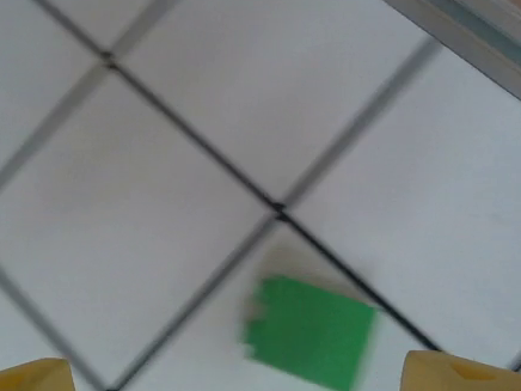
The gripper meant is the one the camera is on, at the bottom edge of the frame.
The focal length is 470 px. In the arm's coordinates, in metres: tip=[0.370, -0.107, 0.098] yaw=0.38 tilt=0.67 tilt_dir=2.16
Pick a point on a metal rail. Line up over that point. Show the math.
Metal rail: pixel (464, 23)
Where the gripper would land: (269, 342)
Offset right in the image ≈ 0.082 m
Offset up in the image ≈ 0.121 m
Image right, in the arm's axes = (cos(yaw), sin(yaw)) = (cos(0.38), sin(0.38)) = (0.929, 0.371)
Image up, in the arm's axes = (-sin(yaw), cos(yaw)) = (-0.371, 0.929)
Move = offset right * image right + offset up * image up = 0.082 * (0.929, 0.371) + 0.121 * (-0.371, 0.929) = (0.031, 0.143) m
Goal = tip + move = (0.370, -0.107) + (0.031, 0.143) = (0.401, 0.036) m
Distance to move = sqrt(0.031^2 + 0.143^2) = 0.146 m
Lined up to begin with (within 0.02 m)? 0.146 >= 0.02, so no
